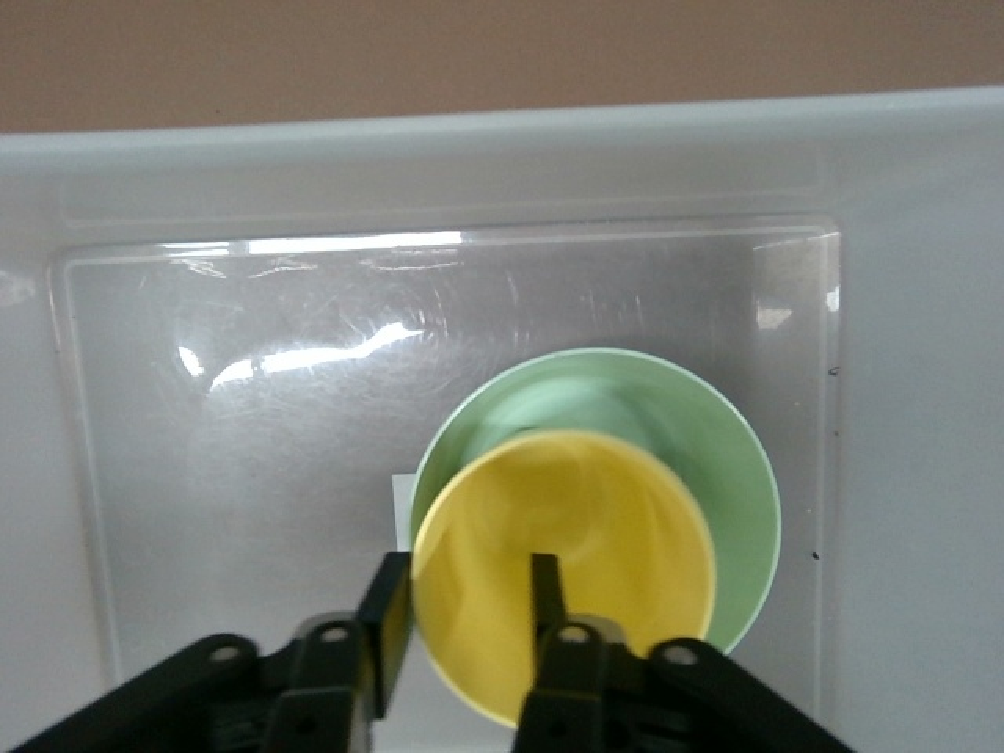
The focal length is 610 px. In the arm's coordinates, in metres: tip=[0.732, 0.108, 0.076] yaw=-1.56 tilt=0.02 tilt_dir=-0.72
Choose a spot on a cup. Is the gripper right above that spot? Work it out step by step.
Cup: at (598, 549)
Going straight down, the gripper lands at: (469, 611)
Error right in the image: about 0.042 m
Error up in the image: about 0.003 m
Image right, in the arm's axes = (cos(yaw), sin(yaw)) = (cos(-1.56), sin(-1.56)) = (0.011, -1.000)
Image up, in the arm's axes = (-sin(yaw), cos(yaw)) = (1.000, 0.011)
Move = error right * image right + error up * image up = 0.042 * (0.011, -1.000) + 0.003 * (1.000, 0.011) = (0.003, -0.042) m
New position = tip + move = (0.732, 0.108) + (0.003, -0.042) = (0.735, 0.066) m
Distance to move = sqrt(0.003^2 + (-0.042)^2) = 0.042 m
Lined up (within 0.02 m)? 0.042 >= 0.02, so no
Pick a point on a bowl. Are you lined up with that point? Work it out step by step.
Bowl: at (689, 425)
Going straight down, the gripper lands at: (469, 611)
Error right in the image: about 0.075 m
Error up in the image: about 0.042 m
Image right, in the arm's axes = (cos(yaw), sin(yaw)) = (cos(-1.56), sin(-1.56)) = (0.011, -1.000)
Image up, in the arm's axes = (-sin(yaw), cos(yaw)) = (1.000, 0.011)
Move = error right * image right + error up * image up = 0.075 * (0.011, -1.000) + 0.042 * (1.000, 0.011) = (0.043, -0.075) m
New position = tip + move = (0.732, 0.108) + (0.043, -0.075) = (0.775, 0.033) m
Distance to move = sqrt(0.043^2 + (-0.075)^2) = 0.086 m
Lined up (within 0.02 m)? 0.086 >= 0.02, so no
